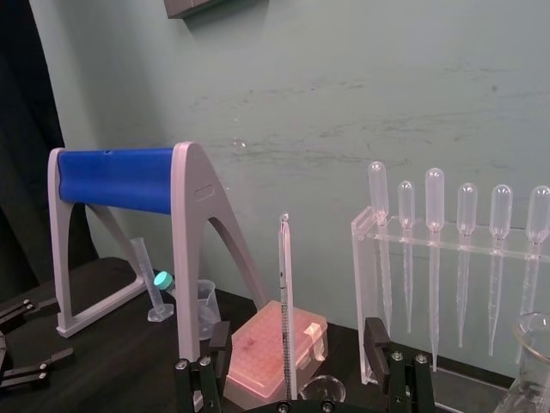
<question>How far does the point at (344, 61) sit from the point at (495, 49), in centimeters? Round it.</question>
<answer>23 cm</answer>
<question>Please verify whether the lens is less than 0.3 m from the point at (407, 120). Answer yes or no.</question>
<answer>No</answer>
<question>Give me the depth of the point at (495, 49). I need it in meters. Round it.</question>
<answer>0.46 m</answer>
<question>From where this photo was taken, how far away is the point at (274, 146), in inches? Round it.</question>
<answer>29 in</answer>
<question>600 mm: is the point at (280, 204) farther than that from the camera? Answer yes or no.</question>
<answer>Yes</answer>
